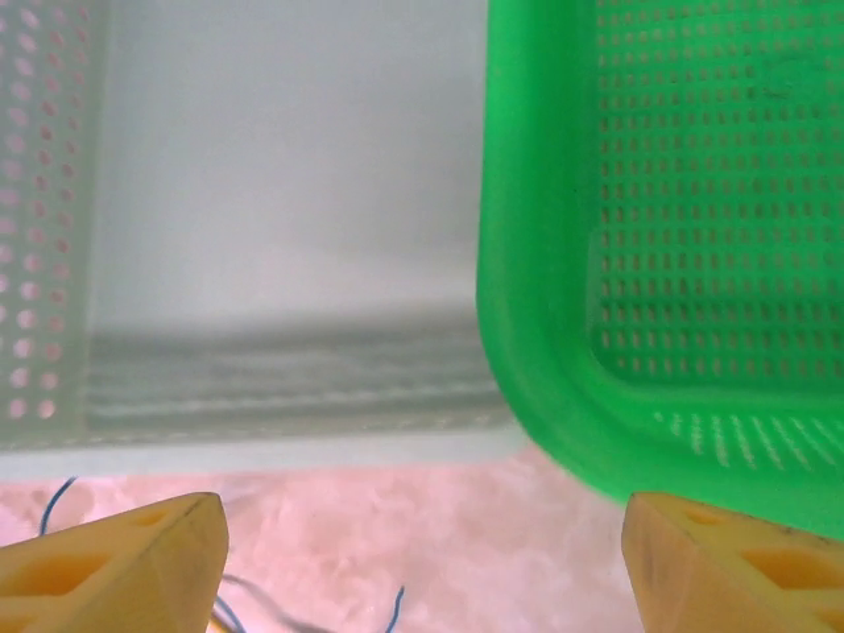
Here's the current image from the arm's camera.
The separation between the fingertips and the green basket located at (661, 269) measures 187 mm.
The distance between the camera and the white perforated basket located at (239, 187) comes out to 288 mm.
Depth aside, aligning with the white perforated basket located at (239, 187) needs a move of 102 mm left and 14 mm up.
